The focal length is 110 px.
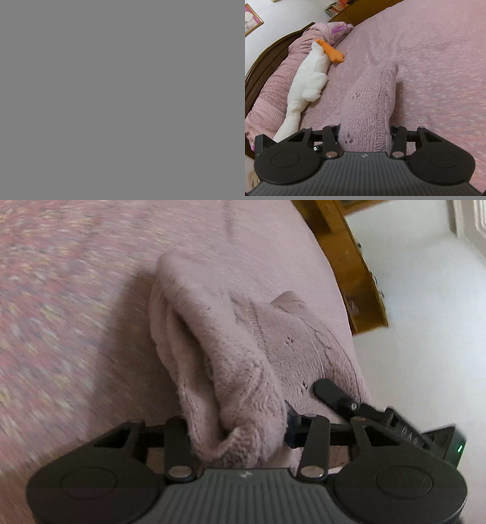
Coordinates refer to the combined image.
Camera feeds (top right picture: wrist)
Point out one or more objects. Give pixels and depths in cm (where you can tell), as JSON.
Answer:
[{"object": "dark headboard", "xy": [264, 56]}, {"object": "knit", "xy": [371, 98]}, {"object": "pink pillow", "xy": [275, 84], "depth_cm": 59.3}, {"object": "orange beak", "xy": [333, 53], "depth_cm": 70.9}]

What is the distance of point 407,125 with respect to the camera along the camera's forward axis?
0.732 ft

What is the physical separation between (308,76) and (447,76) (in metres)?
0.662

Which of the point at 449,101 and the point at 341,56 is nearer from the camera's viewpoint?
the point at 449,101

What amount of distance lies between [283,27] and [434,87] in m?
1.972

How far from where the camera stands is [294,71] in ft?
2.353

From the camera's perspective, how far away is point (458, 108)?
6.50 inches

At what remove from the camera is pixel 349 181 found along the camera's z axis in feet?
0.122

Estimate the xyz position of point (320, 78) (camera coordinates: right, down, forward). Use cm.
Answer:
(-25.9, -8.5, 60.5)

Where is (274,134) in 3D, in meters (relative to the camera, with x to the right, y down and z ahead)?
(-0.559, 0.248, 0.477)

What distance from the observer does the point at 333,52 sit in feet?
2.350

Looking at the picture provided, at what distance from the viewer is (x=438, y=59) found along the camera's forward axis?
26.2 centimetres

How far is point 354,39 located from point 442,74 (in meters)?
0.818

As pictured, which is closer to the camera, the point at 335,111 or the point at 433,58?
the point at 433,58

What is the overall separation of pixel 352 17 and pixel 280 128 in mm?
2300

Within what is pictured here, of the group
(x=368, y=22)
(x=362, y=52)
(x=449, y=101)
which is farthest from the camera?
(x=368, y=22)

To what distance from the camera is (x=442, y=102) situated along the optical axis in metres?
0.197

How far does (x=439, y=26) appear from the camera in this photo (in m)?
0.330
